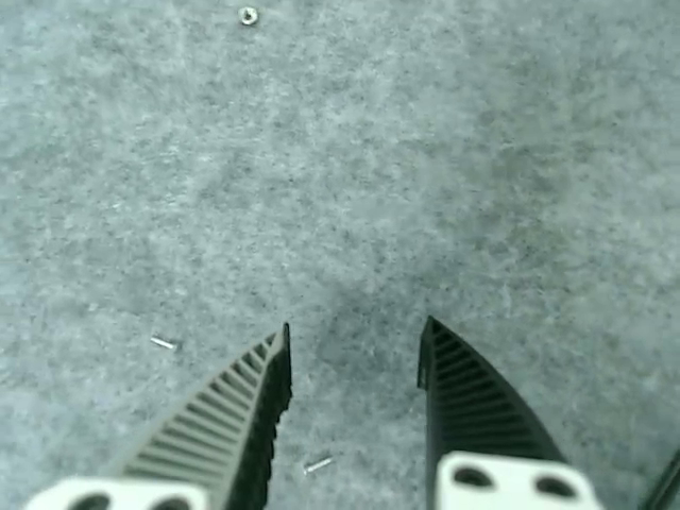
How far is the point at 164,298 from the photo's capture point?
15.1 cm

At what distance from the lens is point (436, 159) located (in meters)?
0.16

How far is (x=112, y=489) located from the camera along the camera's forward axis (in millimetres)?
71

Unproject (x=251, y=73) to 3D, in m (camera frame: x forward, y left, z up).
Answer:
(0.157, 0.028, 0.059)

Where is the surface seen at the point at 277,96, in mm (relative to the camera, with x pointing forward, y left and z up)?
(157, 19, 52)

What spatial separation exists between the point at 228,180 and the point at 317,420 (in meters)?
0.08

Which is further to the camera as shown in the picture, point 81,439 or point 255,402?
point 81,439

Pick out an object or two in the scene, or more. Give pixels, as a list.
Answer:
- small metal ring (247,16)

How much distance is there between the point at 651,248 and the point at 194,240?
0.15 m

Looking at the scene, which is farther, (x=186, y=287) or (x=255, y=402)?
(x=186, y=287)

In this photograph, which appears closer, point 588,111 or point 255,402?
point 255,402

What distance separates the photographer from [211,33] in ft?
0.52

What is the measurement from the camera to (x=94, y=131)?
0.15 m

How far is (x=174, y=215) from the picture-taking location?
0.15 m

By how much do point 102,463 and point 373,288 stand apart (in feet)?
0.33

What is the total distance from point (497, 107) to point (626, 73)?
0.05 metres

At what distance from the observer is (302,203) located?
0.15m

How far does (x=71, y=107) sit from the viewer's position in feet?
0.50
